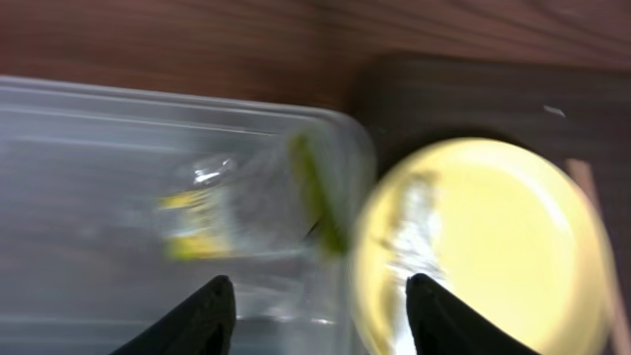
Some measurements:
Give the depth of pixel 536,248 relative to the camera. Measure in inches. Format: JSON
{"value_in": 9.4}
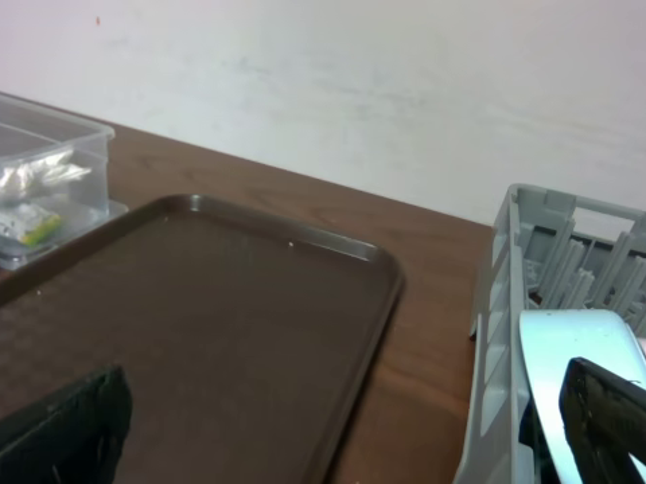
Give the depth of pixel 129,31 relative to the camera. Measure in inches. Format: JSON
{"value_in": 27.3}
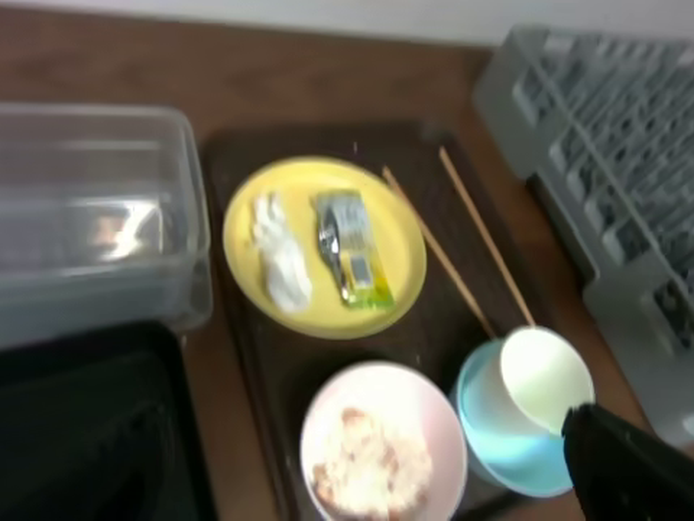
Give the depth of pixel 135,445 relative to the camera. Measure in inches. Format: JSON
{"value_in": 3.5}
